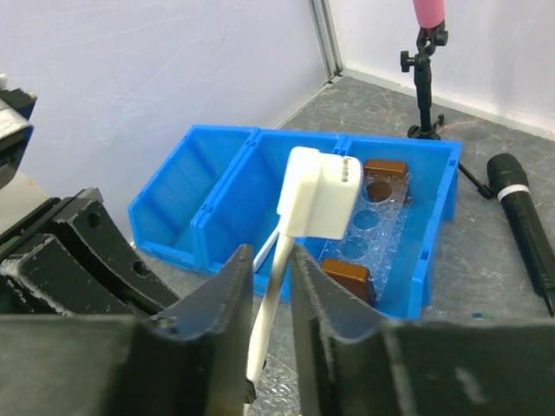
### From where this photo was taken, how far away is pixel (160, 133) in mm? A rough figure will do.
From the lens, pixel (160, 133) is about 719 mm away.

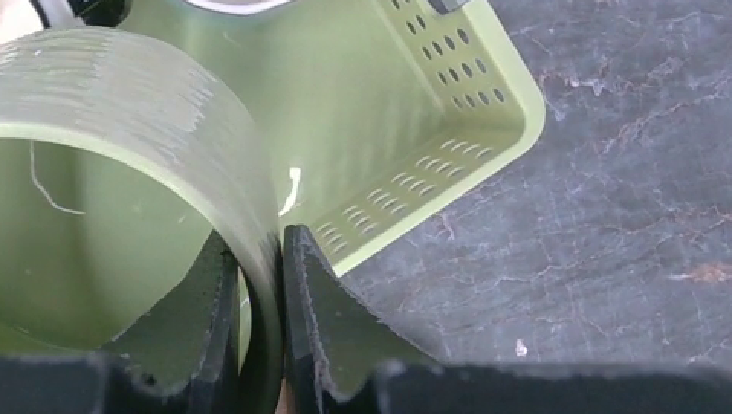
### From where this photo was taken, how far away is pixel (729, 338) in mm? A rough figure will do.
From the lens, pixel (729, 338) is about 408 mm away.

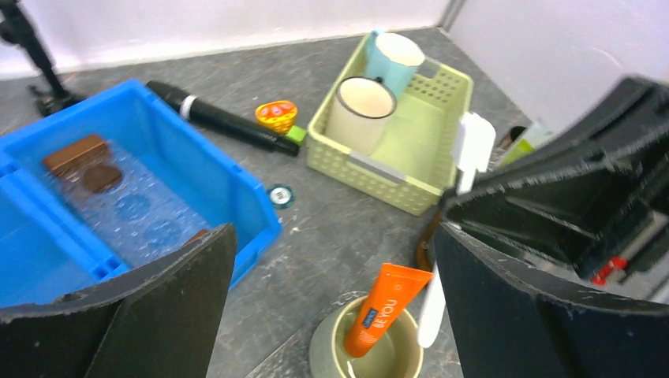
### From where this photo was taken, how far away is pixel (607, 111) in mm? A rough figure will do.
From the lens, pixel (607, 111) is about 180 mm away.

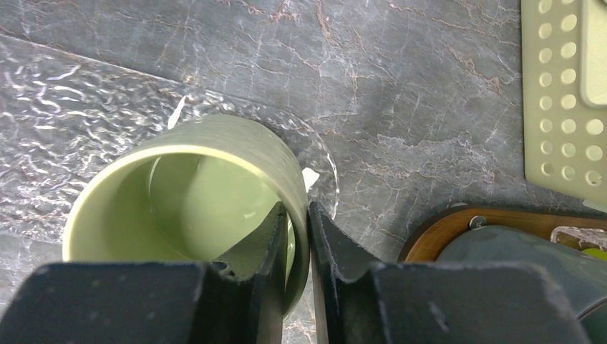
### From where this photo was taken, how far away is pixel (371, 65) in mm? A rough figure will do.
From the lens, pixel (371, 65) is about 204 mm away.

